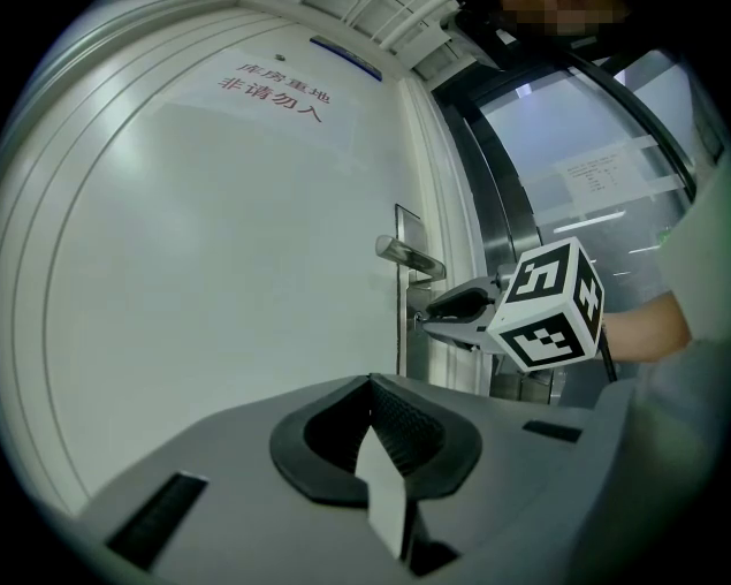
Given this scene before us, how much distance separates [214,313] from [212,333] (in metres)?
0.018

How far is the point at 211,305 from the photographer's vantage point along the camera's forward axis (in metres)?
0.131

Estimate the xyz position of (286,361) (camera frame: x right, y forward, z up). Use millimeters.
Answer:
(-81, 163, -70)

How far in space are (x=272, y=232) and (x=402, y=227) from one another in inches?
8.33

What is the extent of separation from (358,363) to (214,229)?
221 millimetres

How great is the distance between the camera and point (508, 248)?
527 mm

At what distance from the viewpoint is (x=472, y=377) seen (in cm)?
30.0

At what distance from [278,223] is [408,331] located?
0.750 feet

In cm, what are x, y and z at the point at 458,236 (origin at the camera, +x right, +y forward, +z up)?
(20.8, 35.2, 12.5)

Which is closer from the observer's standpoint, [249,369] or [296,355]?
[249,369]

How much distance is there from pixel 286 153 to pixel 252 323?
224 millimetres

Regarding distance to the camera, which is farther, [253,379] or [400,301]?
[400,301]

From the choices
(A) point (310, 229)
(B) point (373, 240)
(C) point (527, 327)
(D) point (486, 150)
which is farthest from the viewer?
(D) point (486, 150)

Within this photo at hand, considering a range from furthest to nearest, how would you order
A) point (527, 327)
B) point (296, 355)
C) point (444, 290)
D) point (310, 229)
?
point (444, 290)
point (310, 229)
point (296, 355)
point (527, 327)

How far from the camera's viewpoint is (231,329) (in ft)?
0.456

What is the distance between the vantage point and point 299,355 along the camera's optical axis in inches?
6.78

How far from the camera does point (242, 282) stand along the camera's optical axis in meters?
0.150

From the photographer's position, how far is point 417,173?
0.369 m

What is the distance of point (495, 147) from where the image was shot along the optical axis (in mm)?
580

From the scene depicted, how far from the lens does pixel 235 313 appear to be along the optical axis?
0.469ft

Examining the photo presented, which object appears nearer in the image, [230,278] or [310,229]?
[230,278]

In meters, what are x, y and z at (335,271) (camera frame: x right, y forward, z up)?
(-0.037, 0.210, 0.026)

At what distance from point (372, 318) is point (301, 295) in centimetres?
9.8
